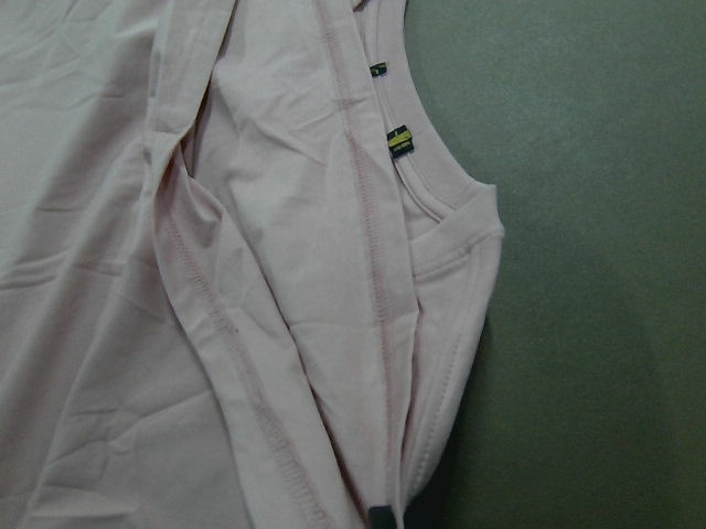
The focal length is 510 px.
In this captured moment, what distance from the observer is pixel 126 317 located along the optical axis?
0.856ft

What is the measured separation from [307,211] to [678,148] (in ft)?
0.55

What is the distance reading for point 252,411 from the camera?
20.6 centimetres

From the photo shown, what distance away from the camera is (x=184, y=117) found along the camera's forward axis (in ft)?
0.92

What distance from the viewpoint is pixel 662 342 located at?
20.3cm

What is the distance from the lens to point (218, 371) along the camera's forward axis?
220 mm

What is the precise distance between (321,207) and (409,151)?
0.05 metres

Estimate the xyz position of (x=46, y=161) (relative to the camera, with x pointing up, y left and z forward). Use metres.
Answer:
(0.061, 0.184, 0.305)

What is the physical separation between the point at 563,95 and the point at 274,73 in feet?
0.49

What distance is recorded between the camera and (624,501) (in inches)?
7.44

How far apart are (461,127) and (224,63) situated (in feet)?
0.46

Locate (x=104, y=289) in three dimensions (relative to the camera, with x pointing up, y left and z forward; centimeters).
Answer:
(-1.4, 13.2, 26.9)

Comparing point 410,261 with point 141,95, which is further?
point 141,95

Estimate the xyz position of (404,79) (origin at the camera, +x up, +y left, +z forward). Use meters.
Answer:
(0.095, -0.026, 0.263)

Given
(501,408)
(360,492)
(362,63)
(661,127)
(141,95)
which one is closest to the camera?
(360,492)

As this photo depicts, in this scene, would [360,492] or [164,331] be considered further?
[164,331]

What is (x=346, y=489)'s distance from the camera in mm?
185

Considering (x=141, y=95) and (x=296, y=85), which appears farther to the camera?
(x=141, y=95)

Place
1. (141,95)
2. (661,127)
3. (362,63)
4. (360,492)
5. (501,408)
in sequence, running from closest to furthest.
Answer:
(360,492)
(501,408)
(661,127)
(362,63)
(141,95)

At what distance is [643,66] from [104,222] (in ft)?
0.94

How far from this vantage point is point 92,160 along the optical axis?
0.30 m

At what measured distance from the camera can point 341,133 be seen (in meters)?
0.25

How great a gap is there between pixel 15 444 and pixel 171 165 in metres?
0.16
